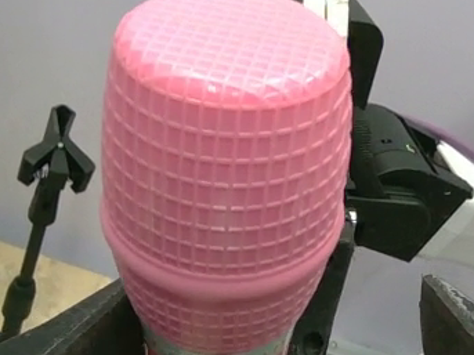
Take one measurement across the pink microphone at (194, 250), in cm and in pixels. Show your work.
Real size: about 3.6 cm
Opposite edges: (110, 245), (327, 258)
Apparent size = sqrt((327 - 110)^2 + (258 - 245)^2) = 217 px
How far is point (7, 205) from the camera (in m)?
0.747
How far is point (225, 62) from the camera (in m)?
0.083
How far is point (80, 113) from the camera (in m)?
0.680
